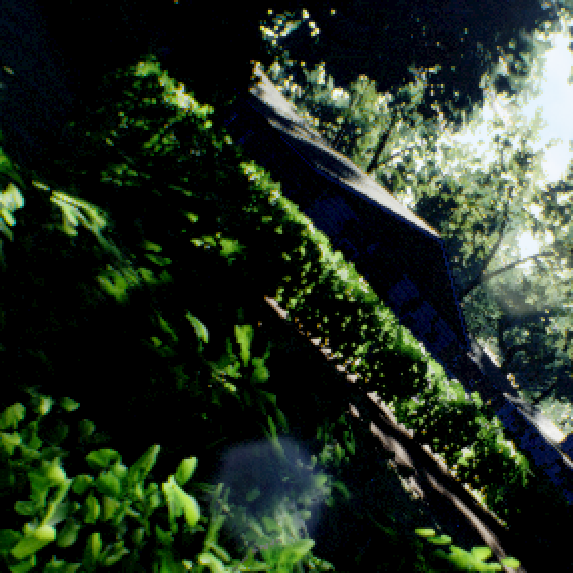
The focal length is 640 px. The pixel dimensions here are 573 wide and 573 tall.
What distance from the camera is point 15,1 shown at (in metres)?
22.0

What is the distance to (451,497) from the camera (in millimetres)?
17724

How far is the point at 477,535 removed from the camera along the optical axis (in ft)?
54.0

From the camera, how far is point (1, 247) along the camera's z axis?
173 cm

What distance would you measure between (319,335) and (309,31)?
28.5m

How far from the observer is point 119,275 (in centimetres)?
203

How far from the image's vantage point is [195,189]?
5.73 meters

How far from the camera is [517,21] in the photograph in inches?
1038

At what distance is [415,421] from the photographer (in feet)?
65.0

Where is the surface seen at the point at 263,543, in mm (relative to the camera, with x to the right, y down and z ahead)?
(-44, 576, 1402)

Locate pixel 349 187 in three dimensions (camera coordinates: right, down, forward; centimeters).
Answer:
(274, -378, 2608)

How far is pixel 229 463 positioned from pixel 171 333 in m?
0.43

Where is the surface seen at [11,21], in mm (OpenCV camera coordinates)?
(-6509, -6411, 18783)

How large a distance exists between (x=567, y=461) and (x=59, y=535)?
223 ft

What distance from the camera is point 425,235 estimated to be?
1093 inches
